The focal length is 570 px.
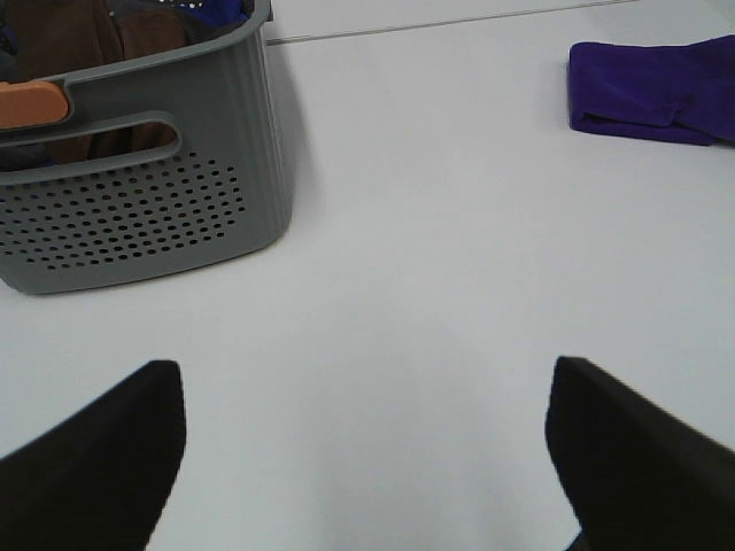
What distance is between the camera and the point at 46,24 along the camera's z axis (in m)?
0.489

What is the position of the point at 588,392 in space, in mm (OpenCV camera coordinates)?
(40, 26, 103)

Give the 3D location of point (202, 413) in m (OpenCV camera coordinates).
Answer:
(-0.107, 0.108, 0.375)

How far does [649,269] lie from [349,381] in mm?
248

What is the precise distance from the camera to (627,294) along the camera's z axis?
0.427 m

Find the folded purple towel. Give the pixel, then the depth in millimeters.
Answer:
[655,88], 549 millimeters

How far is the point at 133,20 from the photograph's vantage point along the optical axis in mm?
482

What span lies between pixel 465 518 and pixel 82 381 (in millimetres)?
268

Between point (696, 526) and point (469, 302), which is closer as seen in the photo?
point (696, 526)

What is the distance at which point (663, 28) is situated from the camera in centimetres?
65.7

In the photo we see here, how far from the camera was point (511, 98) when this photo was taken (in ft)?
1.910

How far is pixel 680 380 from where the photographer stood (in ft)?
1.260

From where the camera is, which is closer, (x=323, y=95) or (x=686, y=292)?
(x=686, y=292)

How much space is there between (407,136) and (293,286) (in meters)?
0.202

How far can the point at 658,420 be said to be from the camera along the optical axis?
92 mm

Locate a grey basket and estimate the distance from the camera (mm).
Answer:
[151, 194], 374 mm

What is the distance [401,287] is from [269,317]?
102mm

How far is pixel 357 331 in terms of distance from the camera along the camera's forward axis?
411 mm

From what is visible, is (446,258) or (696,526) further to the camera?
(446,258)
